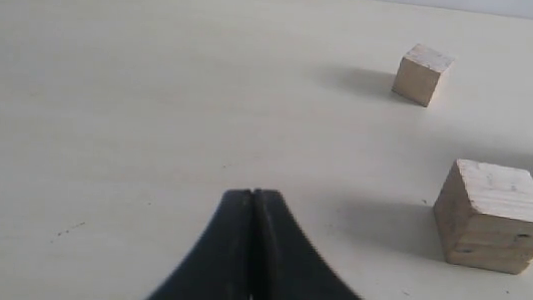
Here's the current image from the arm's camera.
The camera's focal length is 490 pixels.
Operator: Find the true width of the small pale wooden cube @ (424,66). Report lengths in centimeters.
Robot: 3.9
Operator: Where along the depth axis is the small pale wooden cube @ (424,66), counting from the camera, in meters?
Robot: 0.459
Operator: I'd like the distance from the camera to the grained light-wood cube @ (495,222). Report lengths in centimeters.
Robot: 30.4
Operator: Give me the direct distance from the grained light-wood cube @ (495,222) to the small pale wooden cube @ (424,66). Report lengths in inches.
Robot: 7.4
